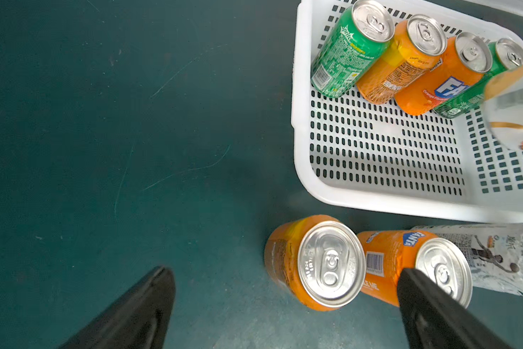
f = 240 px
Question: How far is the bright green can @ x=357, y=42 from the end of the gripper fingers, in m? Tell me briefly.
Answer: 0.239 m in a straight line.

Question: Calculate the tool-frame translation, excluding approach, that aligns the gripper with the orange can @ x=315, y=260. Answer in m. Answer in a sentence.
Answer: Move 0.021 m right and 0.059 m down.

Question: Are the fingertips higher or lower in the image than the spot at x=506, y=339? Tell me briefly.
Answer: The fingertips are higher in the image.

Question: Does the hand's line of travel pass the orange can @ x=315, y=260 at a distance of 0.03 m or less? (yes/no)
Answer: No.

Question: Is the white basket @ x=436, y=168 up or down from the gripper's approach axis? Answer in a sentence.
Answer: Move down.

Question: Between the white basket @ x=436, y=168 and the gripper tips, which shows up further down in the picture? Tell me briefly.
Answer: The gripper tips are further down in the picture.

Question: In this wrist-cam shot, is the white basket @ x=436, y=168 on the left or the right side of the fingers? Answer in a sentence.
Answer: It's right for the white basket @ x=436, y=168.

